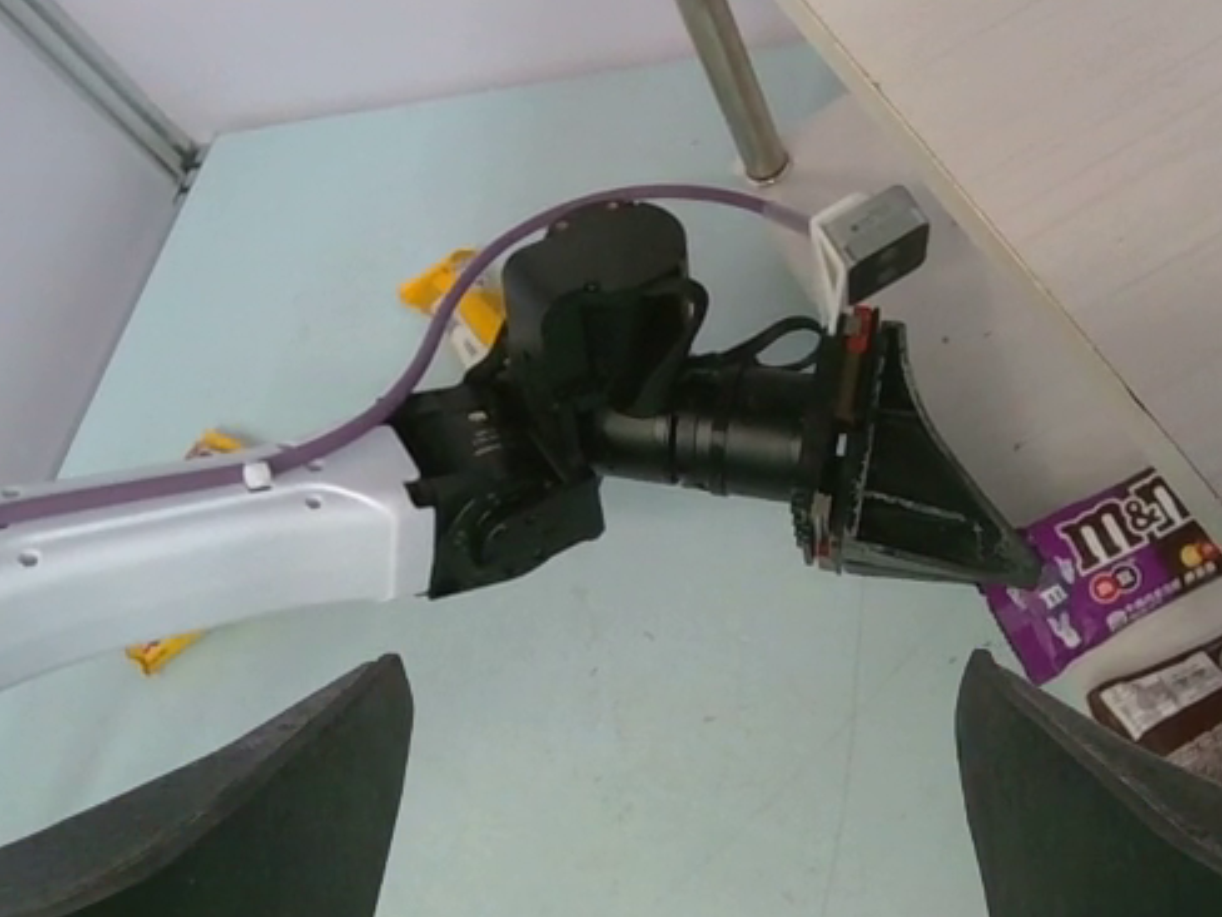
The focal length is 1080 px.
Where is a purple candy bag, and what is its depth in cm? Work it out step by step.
Pixel: (1128, 552)
Edges: (1061, 508), (1129, 622)
Size in pixels = sqrt((1129 - 1061)^2 + (622 - 508)^2) = 133 px
Real size ≈ 5.5 cm
Depth = focal length * real size / size in pixels = 1080 * 5.5 / 133 = 44.7 cm
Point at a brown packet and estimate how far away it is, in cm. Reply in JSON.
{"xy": [1208, 707], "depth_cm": 41.8}
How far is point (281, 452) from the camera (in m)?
0.405
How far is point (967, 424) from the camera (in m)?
0.526
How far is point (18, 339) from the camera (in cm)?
90.7
